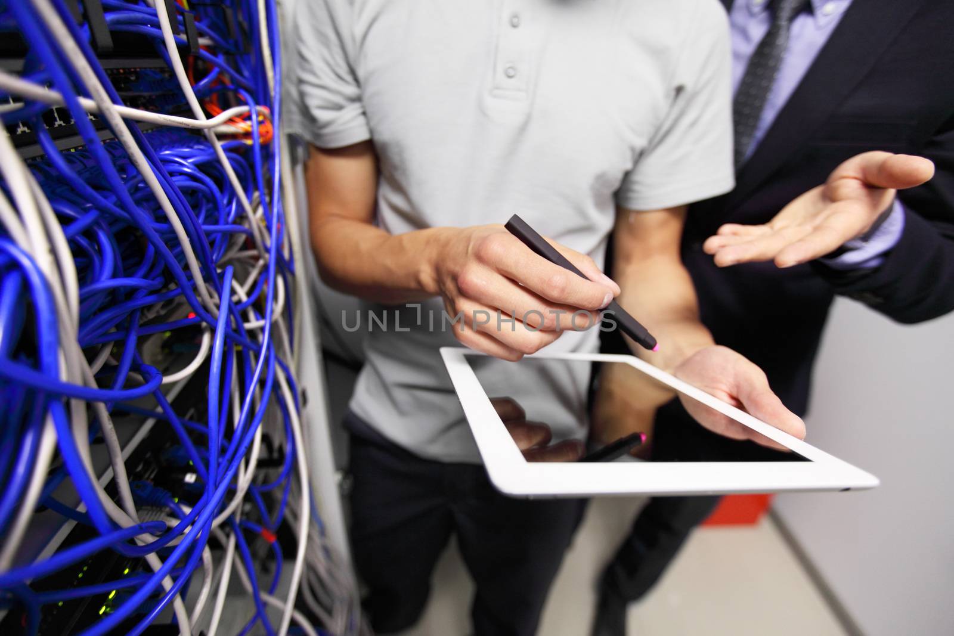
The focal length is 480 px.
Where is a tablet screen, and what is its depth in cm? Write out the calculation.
Pixel: (600, 424)
Edges: (474, 373), (806, 459)
Size in the image = √((806 - 474)² + (459 - 373)²) = 343 px
True size ≈ 23.1 cm
Distance = focal length · true size / size in the image = 480 · 23.1 / 343 = 32.3 cm
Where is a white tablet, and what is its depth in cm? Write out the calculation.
Pixel: (624, 465)
Edges: (464, 405), (876, 484)
Size in the image = √((876 - 464)² + (484 - 405)²) = 420 px
True size ≈ 21.2 cm
Distance = focal length · true size / size in the image = 480 · 21.2 / 420 = 24.2 cm
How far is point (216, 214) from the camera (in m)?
0.297
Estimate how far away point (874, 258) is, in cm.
35.2
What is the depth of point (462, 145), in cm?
36.2
